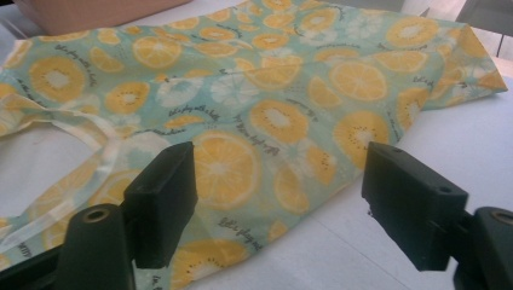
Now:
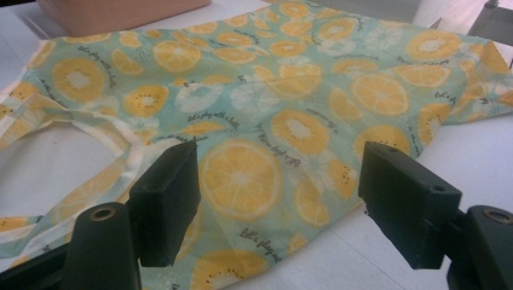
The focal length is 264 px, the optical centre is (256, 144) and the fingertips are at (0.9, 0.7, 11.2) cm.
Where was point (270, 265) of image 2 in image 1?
[251, 253]
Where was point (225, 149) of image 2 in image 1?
[203, 140]
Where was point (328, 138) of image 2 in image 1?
[307, 126]
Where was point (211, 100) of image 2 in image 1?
[191, 94]
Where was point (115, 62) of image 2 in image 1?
[94, 60]
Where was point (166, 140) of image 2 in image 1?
[143, 134]
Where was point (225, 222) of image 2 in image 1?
[204, 213]
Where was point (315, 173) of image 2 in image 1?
[294, 160]
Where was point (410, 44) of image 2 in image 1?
[390, 31]
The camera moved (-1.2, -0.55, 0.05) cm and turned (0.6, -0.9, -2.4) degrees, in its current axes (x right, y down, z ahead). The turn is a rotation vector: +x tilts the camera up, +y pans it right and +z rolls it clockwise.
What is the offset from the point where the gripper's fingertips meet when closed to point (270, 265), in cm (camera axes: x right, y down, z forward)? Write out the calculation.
Match in image 1: (251, 253)
Lens distortion: small
Corrected for the turn = (251, 253) rotated by (-0.6, 0.9, 2.4) degrees = (250, 256)
Disparity in x = 250 − 270 = -20 px
Pixels from centre = 250 − 256 = -6 px
Depth = (focal length × move right − pixels from centre × move ahead) ÷ disparity = (264 × (-1.2) − (-6) × 0.05) ÷ (-20) = (-316.8 − (-0.3)) ÷ (-20) = -316.5 ÷ (-20) = 15.8 cm
Right of the camera = (x − centre x) × depth ÷ focal length = (270 − 256) × 15.8 ÷ 264 = 0.8 cm
Down from the camera = (y − centre y) × depth ÷ focal length = (265 − 144) × 15.8 ÷ 264 = 7.2 cm
Offset = (right, down, depth) − fingertips = (0.8, 7.2, 15.8) − (0.9, 0.7, 11.2) = (-0.1, 6.5, 4.6) cm
Between the fingers? no
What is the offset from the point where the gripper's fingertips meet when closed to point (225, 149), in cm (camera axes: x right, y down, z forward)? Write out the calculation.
Match in image 1: (203, 140)
Lens distortion: small
Corrected for the turn = (203, 140) rotated by (-0.6, 0.9, 2.4) degrees = (207, 141)
Disparity in x = 207 − 225 = -18 px
Pixels from centre = 207 − 256 = -49 px
Depth = (focal length × move right − pixels from centre × move ahead) ÷ disparity = (264 × (-1.2) − (-49) × 0.05) ÷ (-18) = (-316.8 − (-2.45)) ÷ (-18) = -314.35 ÷ (-18) = 17.5 cm
Right of the camera = (x − centre x) × depth ÷ focal length = (225 − 256) × 17.5 ÷ 264 = -2.1 cm
Down from the camera = (y − centre y) × depth ÷ focal length = (149 − 144) × 17.5 ÷ 264 = 0.3 cm
Offset = (right, down, depth) − fingertips = (-2.1, 0.3, 17.5) − (0.9, 0.7, 11.2) = (-3.0, -0.4, 6.3) cm
Between the fingers? no
